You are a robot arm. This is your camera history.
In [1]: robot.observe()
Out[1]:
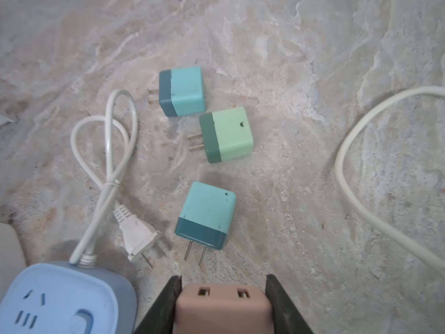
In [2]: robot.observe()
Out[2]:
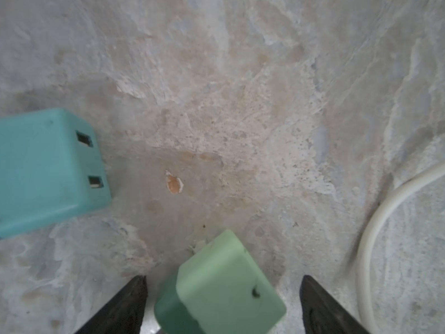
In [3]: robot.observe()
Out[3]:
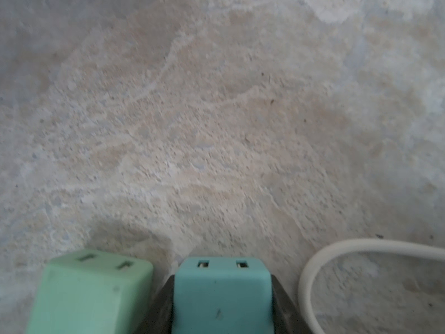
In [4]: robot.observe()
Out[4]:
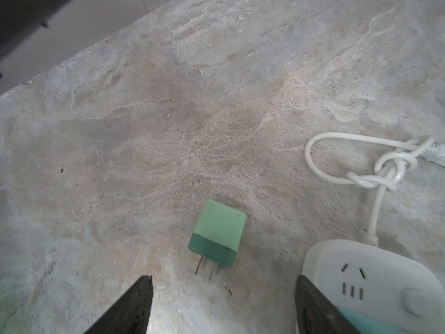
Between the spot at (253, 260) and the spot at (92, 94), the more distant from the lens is the spot at (92, 94).
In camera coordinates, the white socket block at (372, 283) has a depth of 5.7 in.
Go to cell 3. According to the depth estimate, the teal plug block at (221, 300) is 2.7 in from the camera.
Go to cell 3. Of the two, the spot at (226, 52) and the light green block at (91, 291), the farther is the spot at (226, 52).
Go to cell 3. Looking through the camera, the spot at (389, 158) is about 4.2 in away.
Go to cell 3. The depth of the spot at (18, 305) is 3.6 in.
